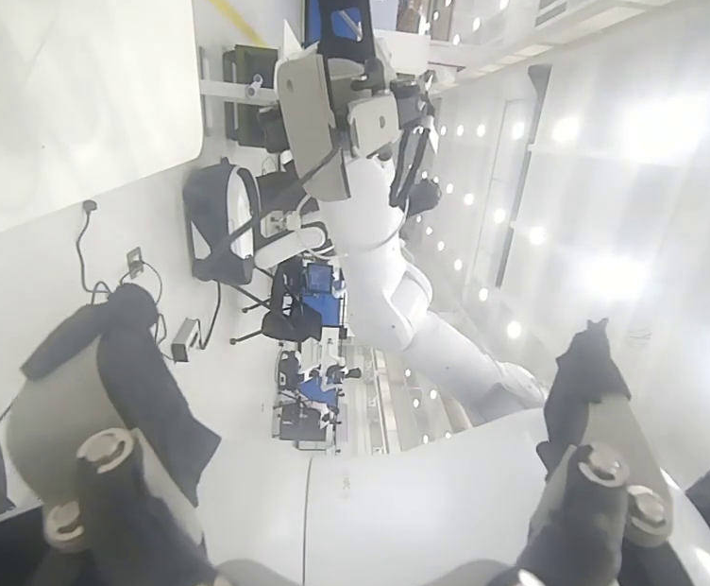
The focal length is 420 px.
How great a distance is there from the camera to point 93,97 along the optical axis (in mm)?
418

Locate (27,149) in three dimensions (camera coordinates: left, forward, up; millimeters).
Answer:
(242, 333, 103)

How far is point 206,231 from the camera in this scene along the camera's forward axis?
2293 mm

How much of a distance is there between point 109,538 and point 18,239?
1433mm

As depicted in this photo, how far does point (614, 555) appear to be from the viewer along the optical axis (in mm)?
66

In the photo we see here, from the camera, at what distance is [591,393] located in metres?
0.096

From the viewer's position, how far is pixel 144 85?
0.523 m

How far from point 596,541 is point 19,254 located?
4.886 ft

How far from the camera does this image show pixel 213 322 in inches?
108.71

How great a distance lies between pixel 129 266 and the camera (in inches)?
68.90

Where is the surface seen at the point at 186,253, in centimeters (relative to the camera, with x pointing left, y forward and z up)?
(89.8, 232.8, 19.1)

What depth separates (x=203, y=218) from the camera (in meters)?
2.271

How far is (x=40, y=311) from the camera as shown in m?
1.282

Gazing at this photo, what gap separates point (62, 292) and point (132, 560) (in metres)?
1.581

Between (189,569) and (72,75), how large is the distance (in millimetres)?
446

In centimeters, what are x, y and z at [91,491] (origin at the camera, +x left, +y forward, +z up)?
(4.4, 7.0, -3.4)

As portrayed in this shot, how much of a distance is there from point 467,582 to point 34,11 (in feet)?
1.490

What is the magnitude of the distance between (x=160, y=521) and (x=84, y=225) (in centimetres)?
166.5
